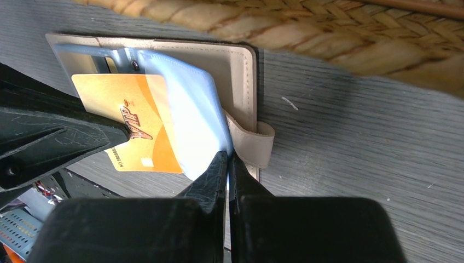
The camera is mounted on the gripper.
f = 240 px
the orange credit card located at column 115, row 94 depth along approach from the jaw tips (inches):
1.0
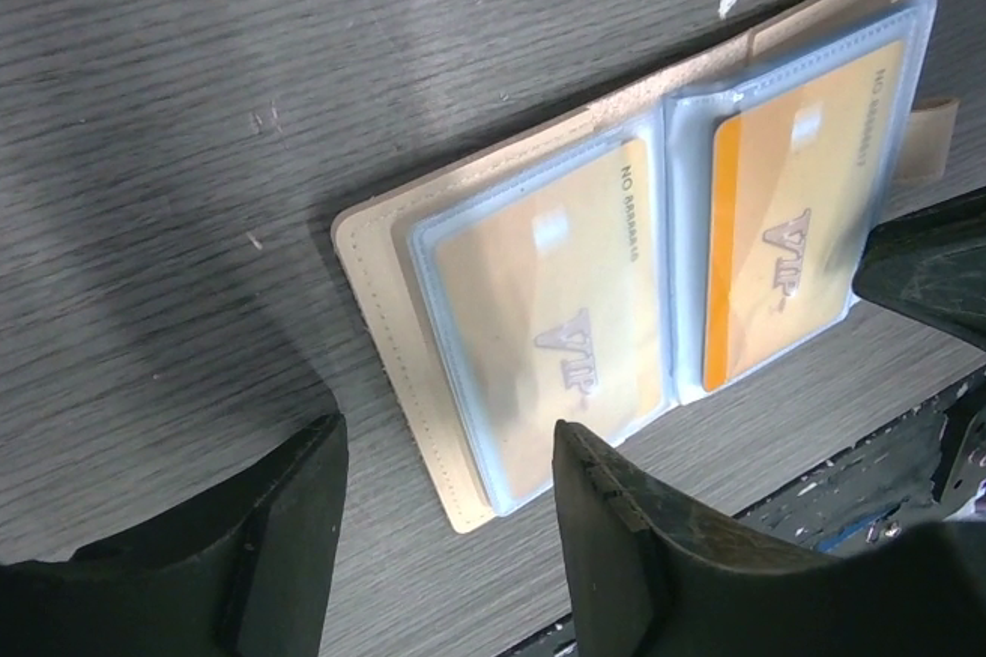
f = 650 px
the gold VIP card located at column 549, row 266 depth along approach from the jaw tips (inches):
1.1
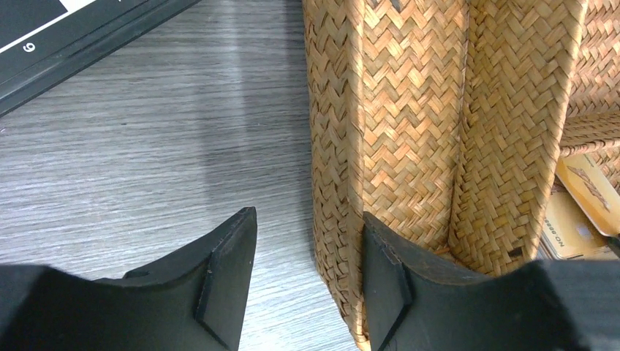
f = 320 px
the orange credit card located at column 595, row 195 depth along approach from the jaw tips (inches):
1.1
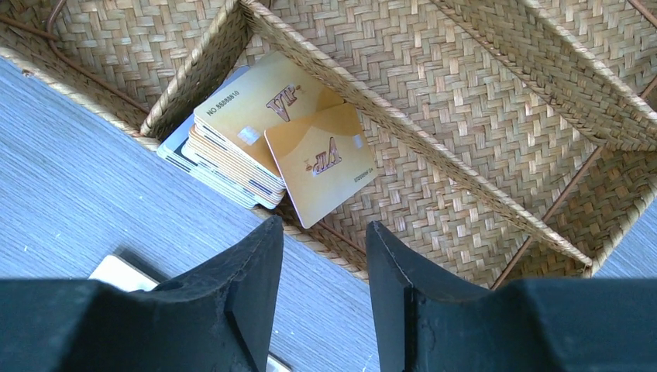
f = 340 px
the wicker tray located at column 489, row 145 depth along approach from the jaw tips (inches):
3.7
